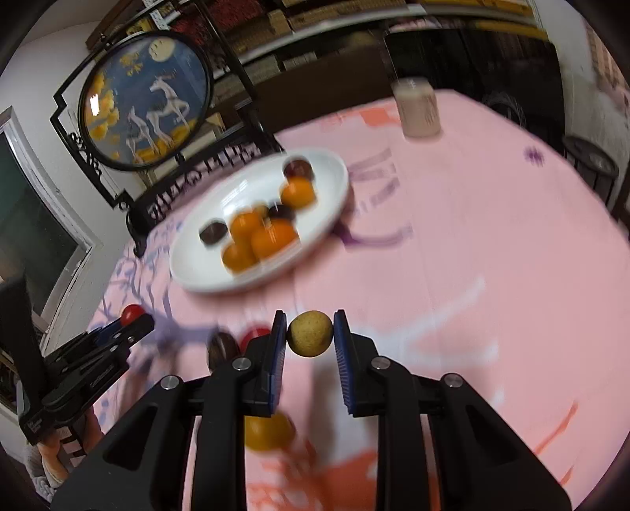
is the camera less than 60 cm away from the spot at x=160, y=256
Yes
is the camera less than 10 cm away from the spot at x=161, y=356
No
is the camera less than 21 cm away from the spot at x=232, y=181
No
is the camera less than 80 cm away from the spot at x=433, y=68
No
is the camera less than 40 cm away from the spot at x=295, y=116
No
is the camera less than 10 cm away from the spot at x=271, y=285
No
